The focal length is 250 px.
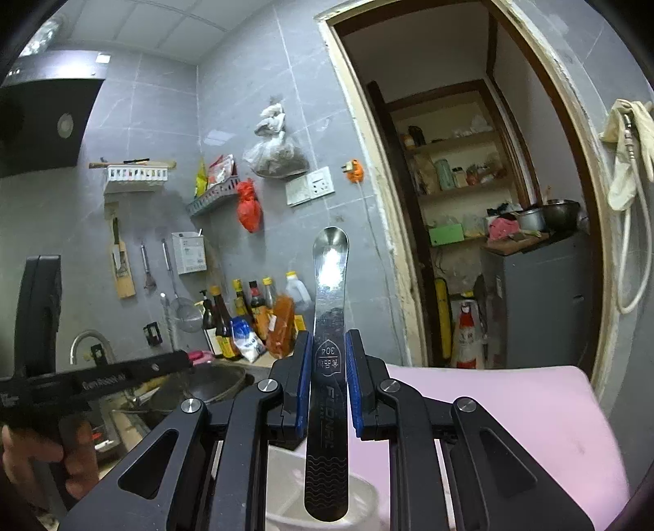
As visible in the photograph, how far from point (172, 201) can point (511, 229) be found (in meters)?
1.872

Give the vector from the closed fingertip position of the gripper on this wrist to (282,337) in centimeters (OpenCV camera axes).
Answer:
(-13.3, 16.4, 62.7)

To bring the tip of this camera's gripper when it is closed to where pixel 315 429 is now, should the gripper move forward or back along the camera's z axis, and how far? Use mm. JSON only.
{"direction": "back", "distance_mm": 50}

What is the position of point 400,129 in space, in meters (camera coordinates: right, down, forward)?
(0.627, -1.188, 1.771)

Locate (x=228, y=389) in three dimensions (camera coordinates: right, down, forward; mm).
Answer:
(-237, 288, 542)

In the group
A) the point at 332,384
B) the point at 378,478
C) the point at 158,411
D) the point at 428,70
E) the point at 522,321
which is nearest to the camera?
the point at 332,384

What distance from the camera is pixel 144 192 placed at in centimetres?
76.7

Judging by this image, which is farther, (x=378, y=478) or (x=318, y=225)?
(x=318, y=225)

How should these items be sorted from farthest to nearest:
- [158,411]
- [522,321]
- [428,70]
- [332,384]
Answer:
[428,70] > [522,321] > [158,411] > [332,384]

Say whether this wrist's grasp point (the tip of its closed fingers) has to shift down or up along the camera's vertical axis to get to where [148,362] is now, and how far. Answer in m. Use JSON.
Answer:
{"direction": "down", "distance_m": 0.029}

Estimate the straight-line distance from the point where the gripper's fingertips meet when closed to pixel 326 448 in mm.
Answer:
62

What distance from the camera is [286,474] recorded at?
20.2 centimetres

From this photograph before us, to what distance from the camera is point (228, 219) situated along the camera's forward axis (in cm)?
97.7

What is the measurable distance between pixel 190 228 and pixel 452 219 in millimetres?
1777

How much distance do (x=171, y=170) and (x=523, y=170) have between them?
208.5 cm

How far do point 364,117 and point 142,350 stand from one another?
1.075 metres

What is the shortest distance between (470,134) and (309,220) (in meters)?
1.572

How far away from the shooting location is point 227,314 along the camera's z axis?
2.706 ft

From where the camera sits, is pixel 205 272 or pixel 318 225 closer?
pixel 318 225

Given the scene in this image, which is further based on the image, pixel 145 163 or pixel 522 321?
pixel 522 321

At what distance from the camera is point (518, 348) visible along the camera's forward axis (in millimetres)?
831

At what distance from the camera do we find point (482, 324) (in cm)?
140.4

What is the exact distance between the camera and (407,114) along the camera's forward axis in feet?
5.560

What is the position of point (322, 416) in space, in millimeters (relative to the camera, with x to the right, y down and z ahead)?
(-1, 54, 84)

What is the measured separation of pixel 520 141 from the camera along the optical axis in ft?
3.794

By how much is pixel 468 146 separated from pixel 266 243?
1.744 meters

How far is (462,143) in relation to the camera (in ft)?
5.091
